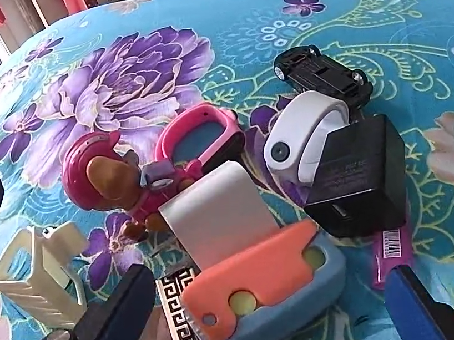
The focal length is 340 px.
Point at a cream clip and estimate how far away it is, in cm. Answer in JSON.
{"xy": [39, 269], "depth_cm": 12.0}
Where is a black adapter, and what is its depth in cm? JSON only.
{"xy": [355, 180], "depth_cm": 14.4}
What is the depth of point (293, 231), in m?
0.147
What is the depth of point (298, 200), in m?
0.184
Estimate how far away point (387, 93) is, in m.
0.223
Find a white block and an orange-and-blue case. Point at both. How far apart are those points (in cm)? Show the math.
White block: pixel (216, 213), depth ≈ 14.4 cm
Orange-and-blue case: pixel (263, 291), depth ≈ 12.6 cm
Difference across the image ≈ 3.5 cm
Depth difference = 14.4 − 12.6 = 1.8 cm
Straight-line distance = √(difference across the image² + depth difference²) = √(3.5² + 1.8²) = 3.9 cm
